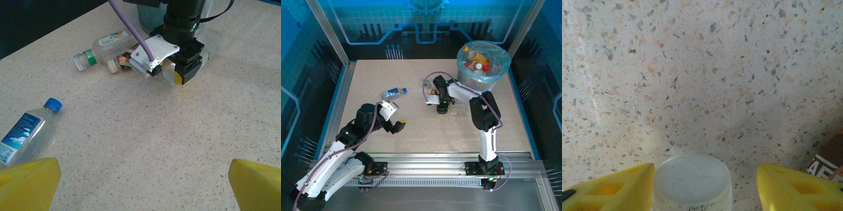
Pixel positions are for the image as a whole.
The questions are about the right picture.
lateral and vertical TCP move to the cap at <692, 178> ... left: 0.007 m, down: 0.004 m
